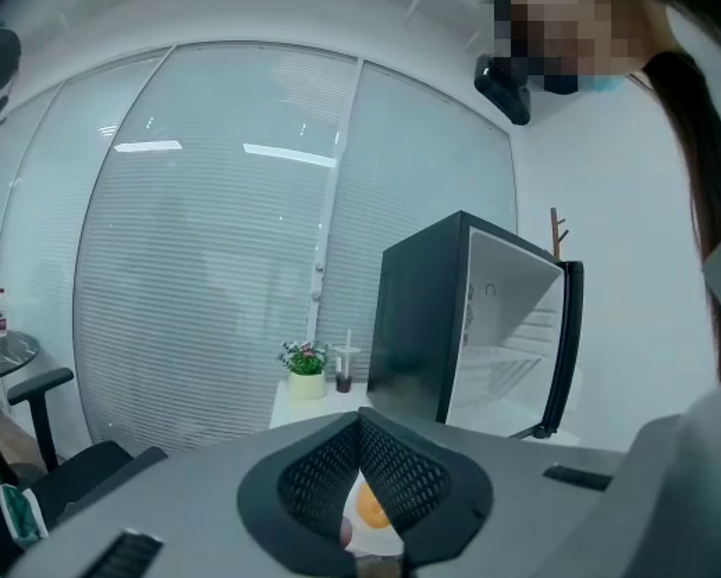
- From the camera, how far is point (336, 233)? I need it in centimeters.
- About 77.6cm.
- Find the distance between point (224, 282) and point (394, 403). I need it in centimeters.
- The distance is about 66.7cm.
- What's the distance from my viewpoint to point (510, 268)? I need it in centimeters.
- It's about 47.6cm away.
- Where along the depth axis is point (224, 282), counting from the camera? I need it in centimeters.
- 66.6cm or so.
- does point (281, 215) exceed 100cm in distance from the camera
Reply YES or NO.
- NO.
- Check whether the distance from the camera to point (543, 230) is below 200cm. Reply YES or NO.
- YES.
